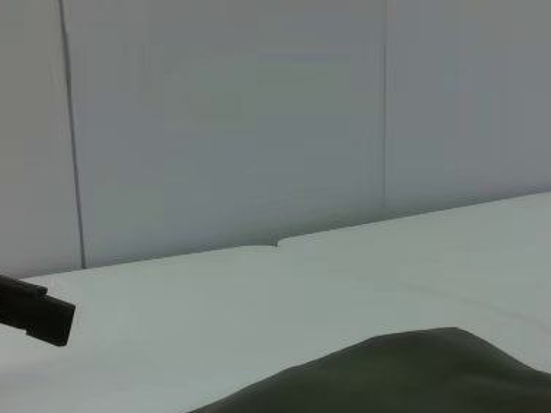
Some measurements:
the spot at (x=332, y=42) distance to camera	1.015 m
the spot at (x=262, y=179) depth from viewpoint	0.993 m
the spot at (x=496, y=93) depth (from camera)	1.169 m
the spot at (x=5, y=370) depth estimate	0.594 m
